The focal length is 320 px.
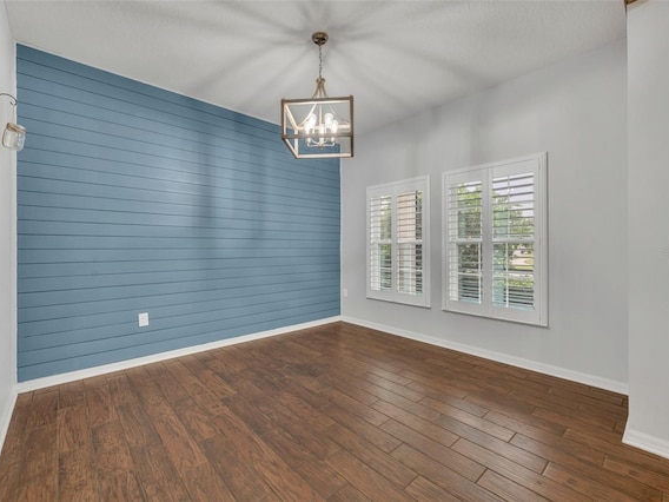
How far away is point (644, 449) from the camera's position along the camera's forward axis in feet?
6.09

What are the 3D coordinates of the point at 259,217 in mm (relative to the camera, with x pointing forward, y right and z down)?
(4040, -960, -428)

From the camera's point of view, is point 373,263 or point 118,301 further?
point 373,263

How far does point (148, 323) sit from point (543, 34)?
4.33 meters

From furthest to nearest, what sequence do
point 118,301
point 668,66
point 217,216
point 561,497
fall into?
point 217,216 → point 118,301 → point 668,66 → point 561,497

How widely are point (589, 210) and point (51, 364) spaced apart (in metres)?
4.73

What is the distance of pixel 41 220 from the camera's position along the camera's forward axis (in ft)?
8.54

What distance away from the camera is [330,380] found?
9.16 feet

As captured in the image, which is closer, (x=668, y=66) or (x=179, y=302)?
(x=668, y=66)

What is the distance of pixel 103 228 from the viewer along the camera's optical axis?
2.91 metres

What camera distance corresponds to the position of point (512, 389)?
263 centimetres

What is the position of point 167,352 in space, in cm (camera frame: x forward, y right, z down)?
(329, -175, 107)

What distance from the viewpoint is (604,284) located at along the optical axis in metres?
2.67

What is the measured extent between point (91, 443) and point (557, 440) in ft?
9.24

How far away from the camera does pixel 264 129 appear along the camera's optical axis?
13.5 feet

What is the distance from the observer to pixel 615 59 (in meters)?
2.62

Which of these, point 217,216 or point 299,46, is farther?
point 217,216

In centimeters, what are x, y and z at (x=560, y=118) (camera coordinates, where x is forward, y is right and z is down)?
(290, 202, -119)

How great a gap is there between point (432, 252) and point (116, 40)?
11.9ft

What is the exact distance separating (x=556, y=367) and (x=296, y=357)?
2.44 meters

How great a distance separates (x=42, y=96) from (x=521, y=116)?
4.30 meters

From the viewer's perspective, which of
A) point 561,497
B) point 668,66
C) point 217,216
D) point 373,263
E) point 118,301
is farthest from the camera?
point 373,263

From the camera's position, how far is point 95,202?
9.41 feet
